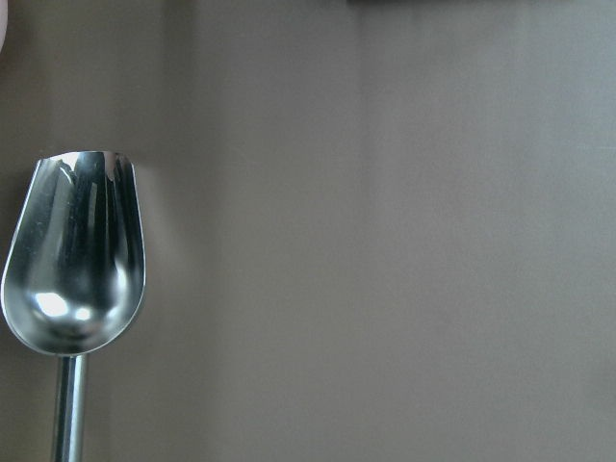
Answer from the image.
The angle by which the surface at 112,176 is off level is 16 deg.
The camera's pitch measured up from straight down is 1 deg.
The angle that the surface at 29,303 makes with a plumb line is 58 deg.
